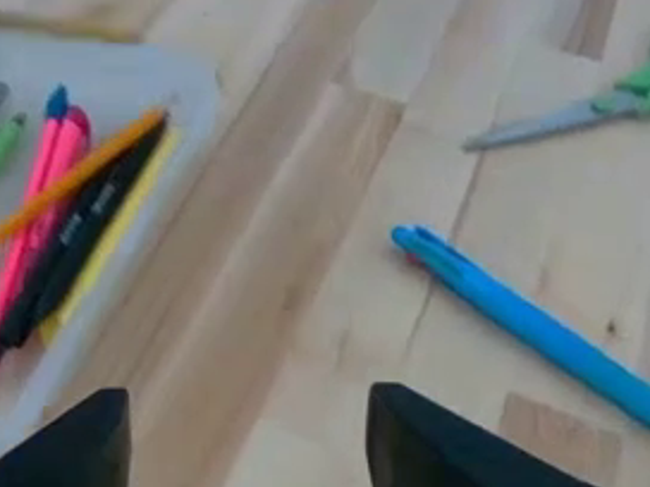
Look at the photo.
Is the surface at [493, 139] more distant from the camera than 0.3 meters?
yes
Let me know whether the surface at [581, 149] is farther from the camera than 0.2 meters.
yes
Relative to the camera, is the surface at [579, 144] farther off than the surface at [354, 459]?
yes
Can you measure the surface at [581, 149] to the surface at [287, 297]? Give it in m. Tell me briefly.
Close to 0.181 meters.
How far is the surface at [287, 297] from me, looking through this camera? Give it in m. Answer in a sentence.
I'd say 0.349 meters.
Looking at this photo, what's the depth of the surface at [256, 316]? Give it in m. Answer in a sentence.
I'd estimate 0.341 meters.
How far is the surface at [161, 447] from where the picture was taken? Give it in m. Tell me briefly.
Around 0.297 meters.
